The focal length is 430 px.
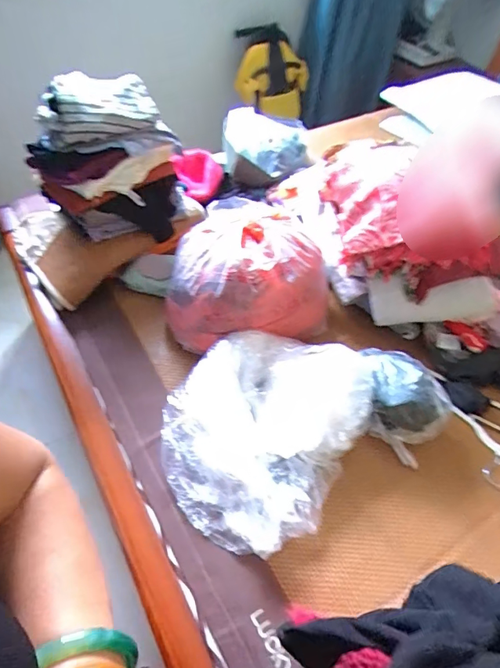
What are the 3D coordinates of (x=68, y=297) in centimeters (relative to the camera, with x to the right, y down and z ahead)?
(-50.4, -10.2, 119.9)

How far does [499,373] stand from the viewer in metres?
1.08

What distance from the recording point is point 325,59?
6.924 ft

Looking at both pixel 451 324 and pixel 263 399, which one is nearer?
pixel 263 399

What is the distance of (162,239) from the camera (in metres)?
1.24

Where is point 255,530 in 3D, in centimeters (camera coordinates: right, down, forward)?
(1.0, 35.7, 78.6)

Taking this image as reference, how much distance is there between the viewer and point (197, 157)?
1.49m

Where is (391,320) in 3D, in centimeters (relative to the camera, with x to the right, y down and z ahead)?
(35.8, -3.3, 109.4)

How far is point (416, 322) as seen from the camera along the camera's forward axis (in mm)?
1083

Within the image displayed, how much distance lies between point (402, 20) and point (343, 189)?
5.765 feet

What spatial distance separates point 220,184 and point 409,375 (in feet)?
3.09

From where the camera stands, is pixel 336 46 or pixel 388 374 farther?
pixel 336 46

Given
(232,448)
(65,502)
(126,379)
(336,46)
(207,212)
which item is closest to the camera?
(65,502)

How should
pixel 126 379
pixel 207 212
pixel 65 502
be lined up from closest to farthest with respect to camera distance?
pixel 65 502
pixel 126 379
pixel 207 212

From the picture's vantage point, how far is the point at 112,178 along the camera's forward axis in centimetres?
106.2

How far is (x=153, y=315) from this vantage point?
112.6 cm

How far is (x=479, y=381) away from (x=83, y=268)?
3.524 feet

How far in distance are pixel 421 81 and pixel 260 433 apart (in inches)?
69.30

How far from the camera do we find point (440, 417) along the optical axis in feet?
2.91

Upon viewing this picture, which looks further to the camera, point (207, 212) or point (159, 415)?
point (207, 212)

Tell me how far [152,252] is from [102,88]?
1.397 feet

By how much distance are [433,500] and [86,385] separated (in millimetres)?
824

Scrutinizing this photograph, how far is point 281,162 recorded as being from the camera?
4.817 ft
